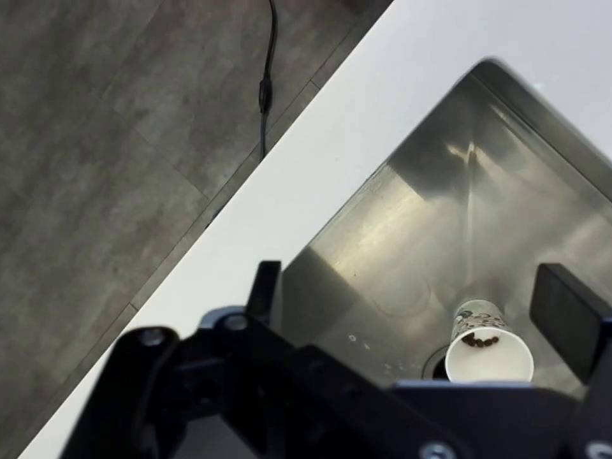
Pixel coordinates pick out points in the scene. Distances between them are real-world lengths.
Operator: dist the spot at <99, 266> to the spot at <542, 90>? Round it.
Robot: 1.7 meters.
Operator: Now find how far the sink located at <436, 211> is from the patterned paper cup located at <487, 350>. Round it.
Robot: 0.2 meters.
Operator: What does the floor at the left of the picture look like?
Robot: Grey-brown floor tiles or planks
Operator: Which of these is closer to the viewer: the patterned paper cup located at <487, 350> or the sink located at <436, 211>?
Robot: The patterned paper cup.
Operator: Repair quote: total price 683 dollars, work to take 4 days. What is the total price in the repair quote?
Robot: The total price is 683 dollars.
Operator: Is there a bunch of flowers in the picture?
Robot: No, there are no flowers in the picture.
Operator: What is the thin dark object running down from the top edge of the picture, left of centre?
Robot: It is a black cable.
